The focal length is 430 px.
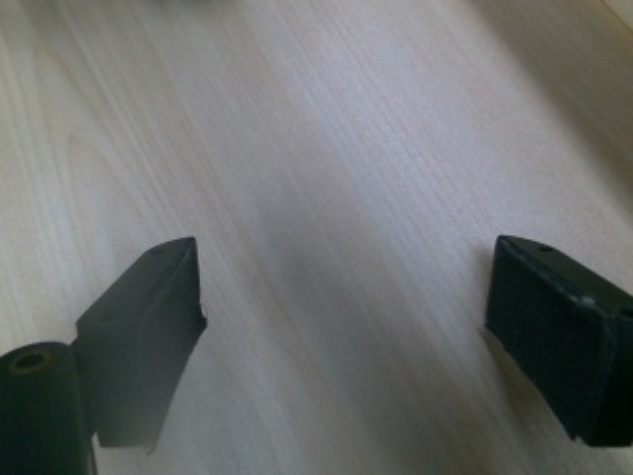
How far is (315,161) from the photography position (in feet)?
0.396

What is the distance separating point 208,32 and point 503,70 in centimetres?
8.8

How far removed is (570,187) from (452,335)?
1.84 inches

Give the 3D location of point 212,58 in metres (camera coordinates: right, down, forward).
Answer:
(-0.032, -0.055, 0.132)

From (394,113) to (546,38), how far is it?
0.142 feet

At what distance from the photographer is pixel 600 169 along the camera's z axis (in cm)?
10.6

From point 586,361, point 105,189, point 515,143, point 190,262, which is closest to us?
point 586,361

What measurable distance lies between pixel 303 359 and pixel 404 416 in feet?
0.094

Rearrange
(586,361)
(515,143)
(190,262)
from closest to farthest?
(586,361), (190,262), (515,143)

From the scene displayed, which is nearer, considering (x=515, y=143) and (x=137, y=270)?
(x=137, y=270)

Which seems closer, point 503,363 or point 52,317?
point 503,363

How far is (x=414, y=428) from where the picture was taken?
0.345 feet

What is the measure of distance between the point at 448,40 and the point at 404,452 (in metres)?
0.108

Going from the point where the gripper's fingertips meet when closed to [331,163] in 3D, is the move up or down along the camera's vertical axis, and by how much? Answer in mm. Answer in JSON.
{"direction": "up", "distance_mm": 27}

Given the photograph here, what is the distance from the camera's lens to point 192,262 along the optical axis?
0.091m

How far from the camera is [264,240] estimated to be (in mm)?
120

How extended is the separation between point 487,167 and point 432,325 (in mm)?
43

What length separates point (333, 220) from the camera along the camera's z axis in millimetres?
117

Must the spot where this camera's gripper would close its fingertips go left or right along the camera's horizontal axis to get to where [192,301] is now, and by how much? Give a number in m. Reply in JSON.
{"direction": "left", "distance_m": 0.033}

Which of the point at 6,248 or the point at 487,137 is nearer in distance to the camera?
the point at 487,137

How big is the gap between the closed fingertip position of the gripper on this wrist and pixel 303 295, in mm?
14

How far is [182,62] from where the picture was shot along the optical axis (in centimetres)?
13.3

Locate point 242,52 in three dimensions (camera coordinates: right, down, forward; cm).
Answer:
(-2.3, -5.6, 13.0)

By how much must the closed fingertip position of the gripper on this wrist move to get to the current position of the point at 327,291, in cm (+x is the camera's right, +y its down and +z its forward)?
(-0.3, 0.8, 0.2)

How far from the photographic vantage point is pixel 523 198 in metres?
0.109

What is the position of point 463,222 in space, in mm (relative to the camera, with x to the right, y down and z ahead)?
(37, -4, 110)

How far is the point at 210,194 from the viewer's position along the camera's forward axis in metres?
0.125
